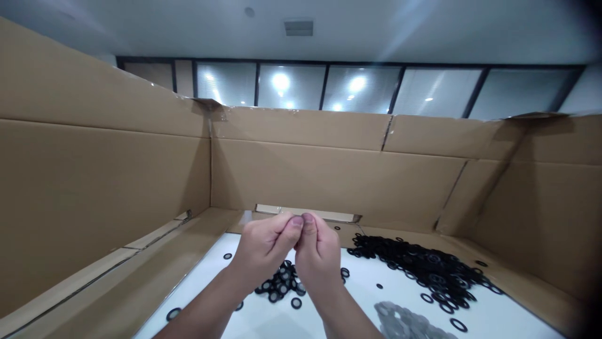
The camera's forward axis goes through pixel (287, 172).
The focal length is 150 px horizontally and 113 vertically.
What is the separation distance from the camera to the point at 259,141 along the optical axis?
0.62m

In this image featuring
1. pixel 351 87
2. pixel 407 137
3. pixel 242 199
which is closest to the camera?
pixel 407 137

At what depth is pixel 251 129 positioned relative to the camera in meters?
0.61

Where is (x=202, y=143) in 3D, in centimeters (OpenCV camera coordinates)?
(-35.9, -16.4, 62.5)

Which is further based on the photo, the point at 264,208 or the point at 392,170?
the point at 264,208

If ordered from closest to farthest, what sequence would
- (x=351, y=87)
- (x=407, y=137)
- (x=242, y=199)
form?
1. (x=407, y=137)
2. (x=242, y=199)
3. (x=351, y=87)

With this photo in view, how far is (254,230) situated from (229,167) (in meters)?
0.58

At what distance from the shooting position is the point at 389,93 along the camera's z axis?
2199mm

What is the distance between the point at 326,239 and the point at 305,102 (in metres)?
3.04

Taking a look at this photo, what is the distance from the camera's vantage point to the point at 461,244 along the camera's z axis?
629mm

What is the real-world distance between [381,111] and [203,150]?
2866mm

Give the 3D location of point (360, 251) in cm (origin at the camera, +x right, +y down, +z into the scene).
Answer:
(24.9, 36.3, 51.1)

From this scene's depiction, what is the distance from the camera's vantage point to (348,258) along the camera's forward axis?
1.594 feet

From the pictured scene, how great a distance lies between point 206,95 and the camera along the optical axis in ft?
8.97

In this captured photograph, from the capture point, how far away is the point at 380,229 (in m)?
0.67

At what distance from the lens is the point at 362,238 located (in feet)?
1.89

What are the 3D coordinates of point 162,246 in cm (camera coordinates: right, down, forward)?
(-40.3, 31.4, 47.5)

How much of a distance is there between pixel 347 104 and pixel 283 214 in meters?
3.75

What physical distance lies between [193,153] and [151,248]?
1.436 feet

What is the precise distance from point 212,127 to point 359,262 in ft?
2.85

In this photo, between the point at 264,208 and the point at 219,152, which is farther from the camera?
the point at 264,208

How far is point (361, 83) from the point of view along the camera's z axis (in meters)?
2.55

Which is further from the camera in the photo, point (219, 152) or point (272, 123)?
point (219, 152)
